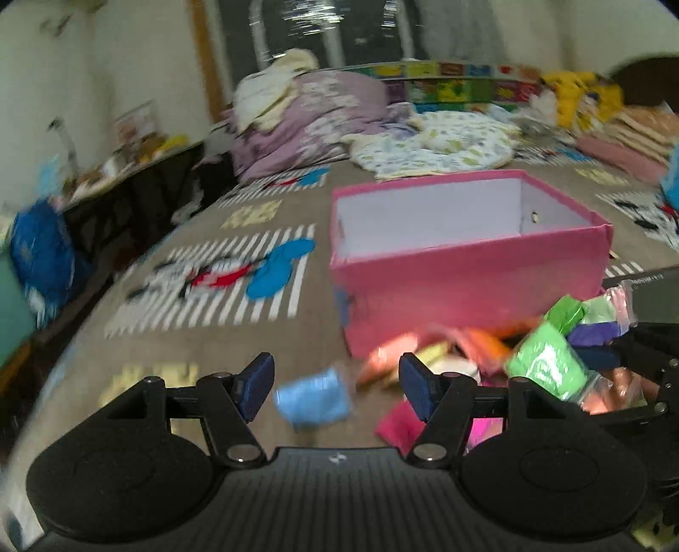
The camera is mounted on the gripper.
The distance from the camera to the light blue clay pack at [314, 401] is 222 mm.
The real-world distance between point [554, 137] and the open pink box at [467, 276] is approximately 1515 mm.
The open pink box at [467, 276] is at a depth of 242 mm.
